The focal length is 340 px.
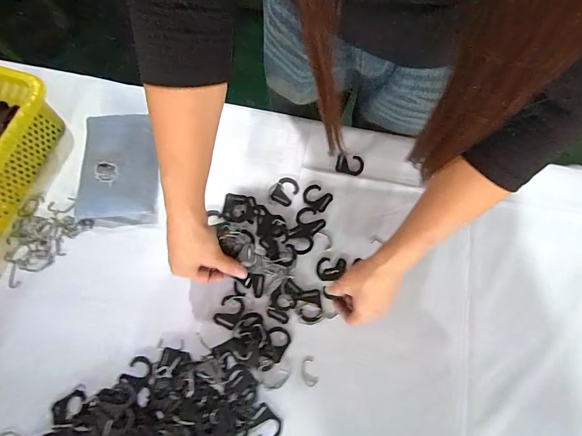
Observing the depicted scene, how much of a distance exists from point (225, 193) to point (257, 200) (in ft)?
0.161

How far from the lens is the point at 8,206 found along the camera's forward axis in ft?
1.757

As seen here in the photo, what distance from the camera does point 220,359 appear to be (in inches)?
18.29

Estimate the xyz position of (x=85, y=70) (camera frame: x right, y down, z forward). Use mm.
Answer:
(-839, -613, 1496)

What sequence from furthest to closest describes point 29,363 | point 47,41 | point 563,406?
1. point 47,41
2. point 29,363
3. point 563,406

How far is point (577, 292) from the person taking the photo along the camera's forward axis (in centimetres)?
44.4

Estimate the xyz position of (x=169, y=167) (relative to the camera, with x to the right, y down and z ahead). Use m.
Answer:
(-0.115, -0.049, 0.340)

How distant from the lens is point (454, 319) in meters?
0.458

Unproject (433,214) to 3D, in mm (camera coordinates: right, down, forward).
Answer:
(133, -3, 298)

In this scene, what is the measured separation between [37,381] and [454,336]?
0.562m

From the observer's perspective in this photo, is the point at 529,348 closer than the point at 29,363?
Yes

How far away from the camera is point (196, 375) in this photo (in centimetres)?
45.8

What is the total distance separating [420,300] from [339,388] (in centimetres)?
16.6

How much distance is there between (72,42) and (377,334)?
63.59 inches

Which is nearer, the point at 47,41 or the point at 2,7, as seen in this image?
the point at 2,7

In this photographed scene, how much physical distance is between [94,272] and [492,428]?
0.591 m

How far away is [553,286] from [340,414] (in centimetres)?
35.6

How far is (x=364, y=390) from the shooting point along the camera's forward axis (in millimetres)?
452

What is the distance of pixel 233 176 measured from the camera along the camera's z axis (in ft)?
1.738

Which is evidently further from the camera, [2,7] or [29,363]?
[2,7]

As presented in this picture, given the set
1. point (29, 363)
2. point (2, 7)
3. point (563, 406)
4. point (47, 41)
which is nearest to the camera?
point (563, 406)

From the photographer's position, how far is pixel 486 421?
41.7 centimetres

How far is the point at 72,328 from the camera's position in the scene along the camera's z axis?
0.496 meters
